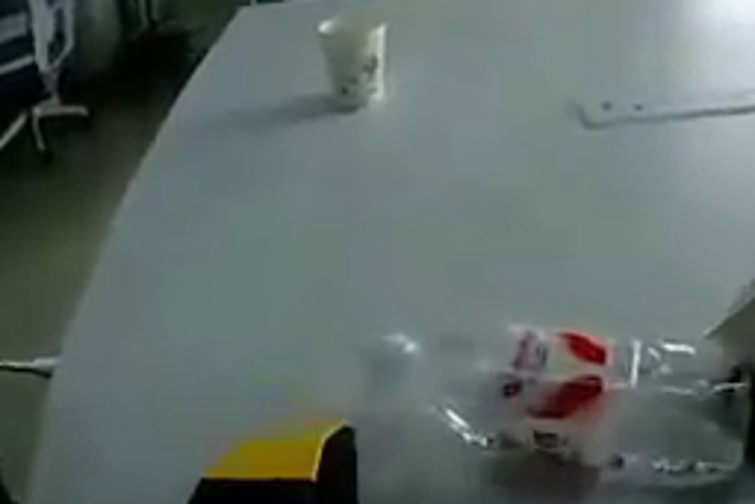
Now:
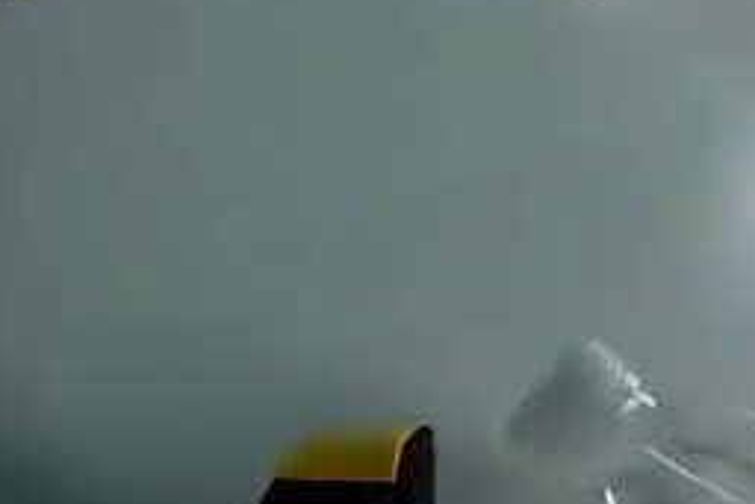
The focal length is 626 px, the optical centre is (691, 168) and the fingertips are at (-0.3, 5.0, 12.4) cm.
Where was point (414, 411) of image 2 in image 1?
[332, 421]
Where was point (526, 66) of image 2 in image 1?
[349, 197]
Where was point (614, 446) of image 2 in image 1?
[416, 375]
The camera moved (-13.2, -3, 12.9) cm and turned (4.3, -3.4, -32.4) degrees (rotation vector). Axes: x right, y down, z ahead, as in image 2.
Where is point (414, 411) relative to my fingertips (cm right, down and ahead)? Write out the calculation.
Match in image 1: (332, 421)
Lens distortion: too large to triangulate
Estimated depth ≈ 14.2 cm
Right of the camera ≈ -7.2 cm
Down from the camera ≈ 6.3 cm
Offset = (right, down, depth) - fingertips = (-7.2, 6.3, 14.2) - (-0.3, 5.0, 12.4) = (-6.9, 1.3, 1.8) cm
Between the fingers? no
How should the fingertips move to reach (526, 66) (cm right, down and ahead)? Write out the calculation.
Match in image 1: (349, 197)
Lens distortion: too large to triangulate
Estimated depth ≈ 31.1 cm
Right of the camera ≈ -8.5 cm
Down from the camera ≈ -5.3 cm
Offset = (right, down, depth) - fingertips = (-8.5, -5.3, 31.1) - (-0.3, 5.0, 12.4) = (-8.2, -10.3, 18.7) cm
Between the fingers? no
